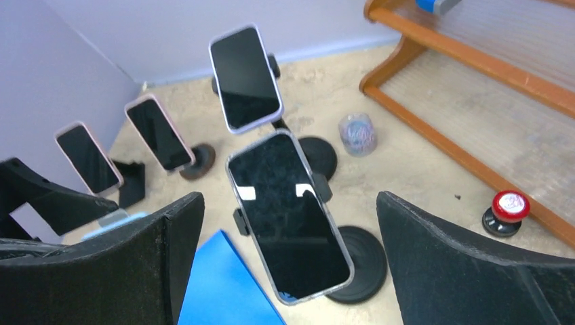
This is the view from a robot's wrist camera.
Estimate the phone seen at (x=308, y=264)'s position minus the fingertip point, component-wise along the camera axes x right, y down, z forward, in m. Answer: (0.015, 0.070, 0.109)
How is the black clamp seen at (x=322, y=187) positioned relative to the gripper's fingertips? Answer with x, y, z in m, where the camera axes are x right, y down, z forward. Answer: (0.027, 0.003, 0.110)
